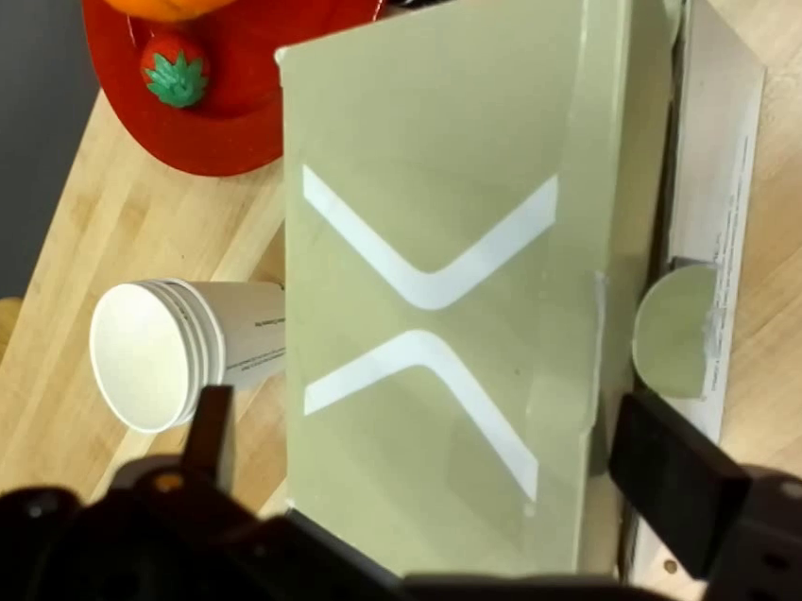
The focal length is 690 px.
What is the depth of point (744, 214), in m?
0.269
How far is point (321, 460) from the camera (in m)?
0.231
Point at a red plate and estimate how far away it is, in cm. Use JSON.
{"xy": [217, 138], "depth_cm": 43.2}
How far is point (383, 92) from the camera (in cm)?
19.1
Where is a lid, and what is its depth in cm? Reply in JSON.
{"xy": [477, 141], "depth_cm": 17.5}
